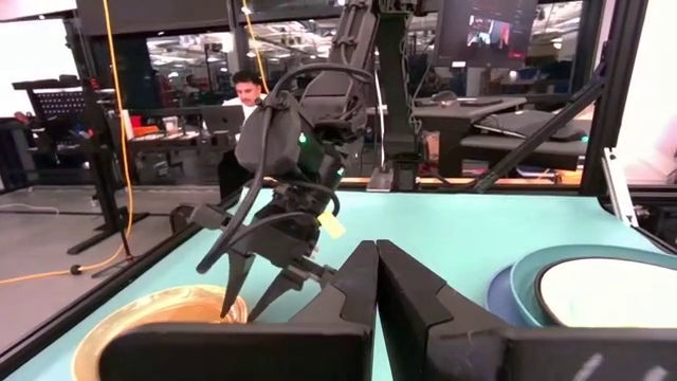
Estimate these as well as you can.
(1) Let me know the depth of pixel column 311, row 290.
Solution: 43.8 cm
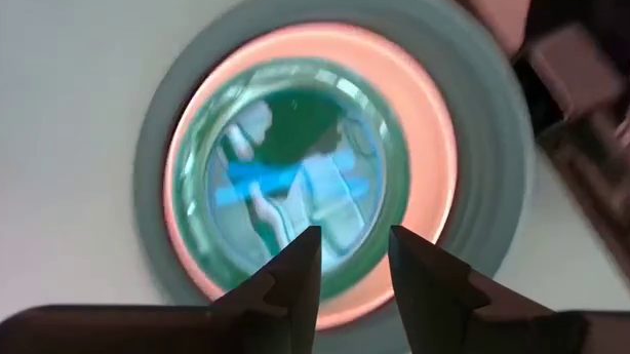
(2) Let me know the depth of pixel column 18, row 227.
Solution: 31.6 cm
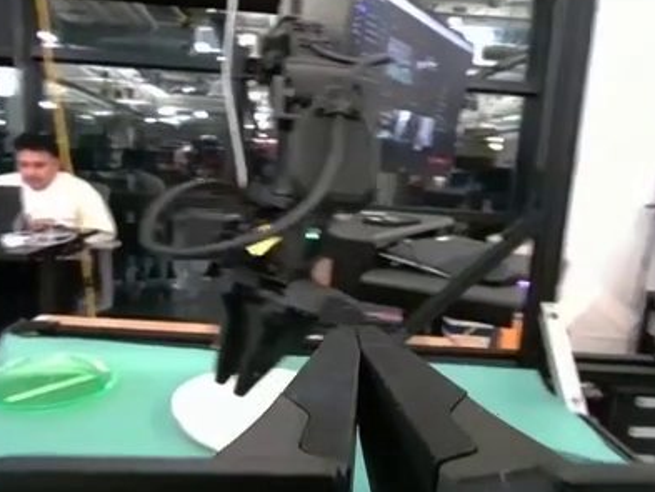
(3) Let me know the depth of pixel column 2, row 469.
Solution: 3.3 cm
